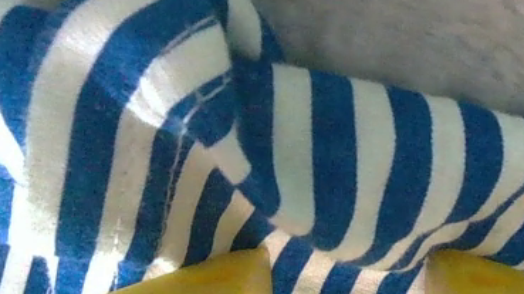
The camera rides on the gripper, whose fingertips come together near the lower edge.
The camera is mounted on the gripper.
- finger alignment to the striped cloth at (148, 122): 2.2 cm to the left, then 4.0 cm up.
